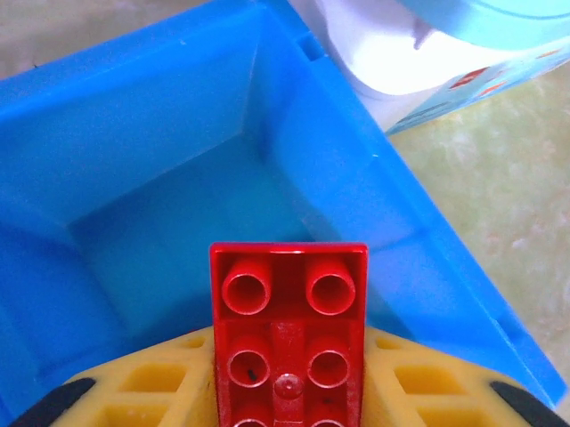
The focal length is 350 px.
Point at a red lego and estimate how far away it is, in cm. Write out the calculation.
Pixel: (289, 329)
Endpoints: (214, 334), (364, 334)
Size in pixels = 364 - 214 = 150 px
True size ~ 3.2 cm
Depth = focal length * true size / size in pixels = 350 * 3.2 / 150 = 7.5 cm
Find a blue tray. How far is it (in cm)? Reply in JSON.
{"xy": [177, 132], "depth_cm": 19.4}
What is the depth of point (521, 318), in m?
0.261
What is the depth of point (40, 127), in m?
0.132
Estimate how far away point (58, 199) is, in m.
0.180
